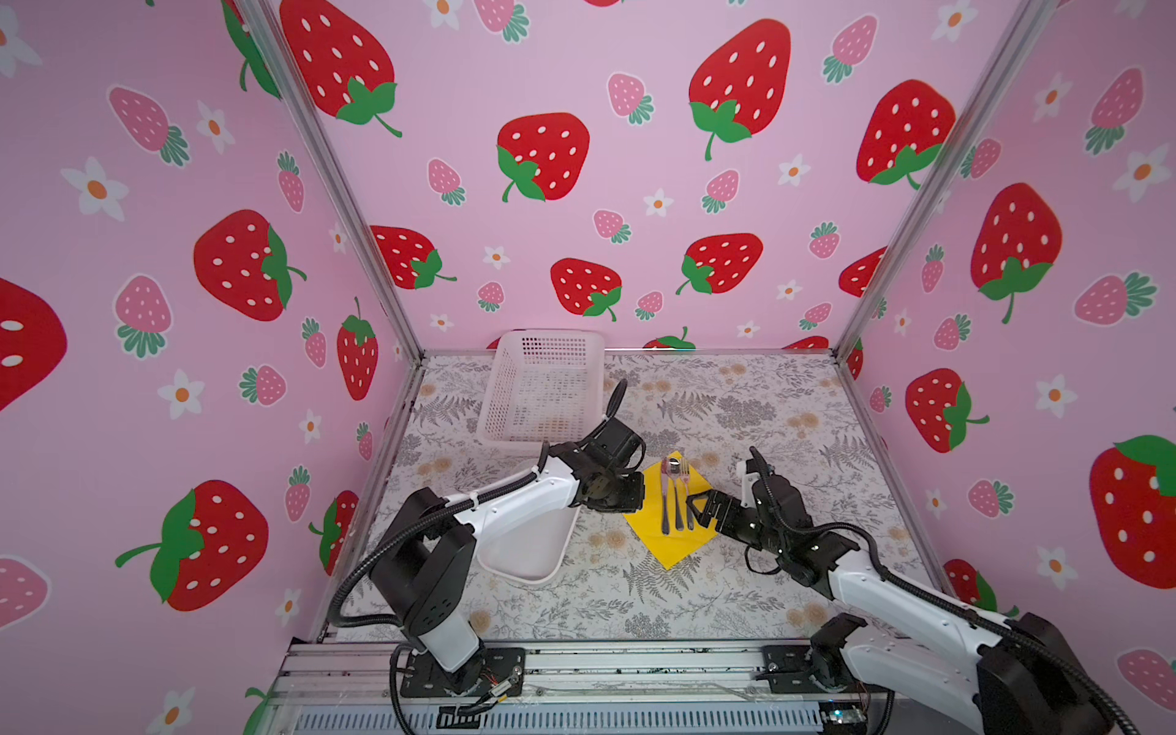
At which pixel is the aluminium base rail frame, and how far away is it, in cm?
(674, 687), 74.3 cm
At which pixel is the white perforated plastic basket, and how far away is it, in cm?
(542, 384), 117.0 cm
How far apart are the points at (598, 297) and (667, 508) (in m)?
0.552
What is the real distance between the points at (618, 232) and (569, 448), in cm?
58.5
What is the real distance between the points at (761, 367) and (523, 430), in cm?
65.4
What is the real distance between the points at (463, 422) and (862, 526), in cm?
92.1
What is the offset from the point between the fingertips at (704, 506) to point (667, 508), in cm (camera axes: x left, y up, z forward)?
5.8, -2.4, 8.7
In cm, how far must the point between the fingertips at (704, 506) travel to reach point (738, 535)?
11.5
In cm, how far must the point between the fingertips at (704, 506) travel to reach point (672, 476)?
13.3
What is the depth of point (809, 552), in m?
0.626
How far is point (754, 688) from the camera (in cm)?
74.0
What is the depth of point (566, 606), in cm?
82.9
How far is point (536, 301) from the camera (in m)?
1.162
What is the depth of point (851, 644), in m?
0.632
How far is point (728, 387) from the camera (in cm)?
117.2
